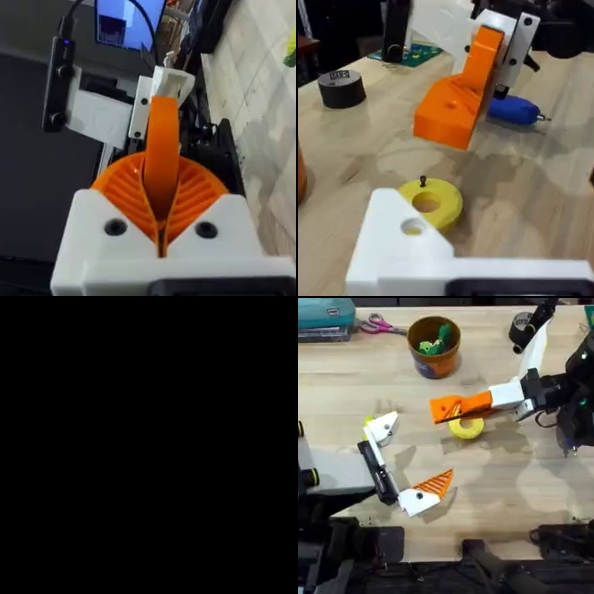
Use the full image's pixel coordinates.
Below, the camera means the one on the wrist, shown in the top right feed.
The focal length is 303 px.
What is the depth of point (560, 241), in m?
0.347
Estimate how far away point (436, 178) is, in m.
0.436
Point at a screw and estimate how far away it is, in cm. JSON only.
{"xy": [422, 180], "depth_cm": 39.5}
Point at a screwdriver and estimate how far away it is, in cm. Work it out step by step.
Location: (517, 109)
Opposite edges: (514, 123), (521, 98)
Apparent size = sqrt((521 - 514)^2 + (123 - 98)^2) = 26 px
True size: about 4.5 cm
Depth = focal length * true size / apparent size = 303 * 4.5 / 26 = 52.4 cm
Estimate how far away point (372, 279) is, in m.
0.118
